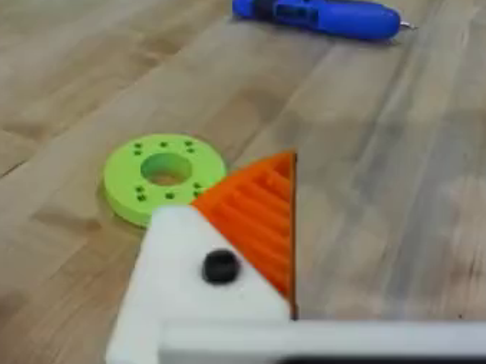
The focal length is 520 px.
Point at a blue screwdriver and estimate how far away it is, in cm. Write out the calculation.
Location: (339, 16)
Endpoints: (232, 1), (413, 27)
Size in pixels = sqrt((413 - 232)^2 + (27 - 1)^2) = 183 px
Actual size: about 23.8 cm
Depth = focal length * actual size / size in pixels = 520 * 23.8 / 183 = 67.6 cm
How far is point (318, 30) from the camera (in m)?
0.650
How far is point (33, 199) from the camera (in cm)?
36.7
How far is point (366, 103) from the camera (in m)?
0.533
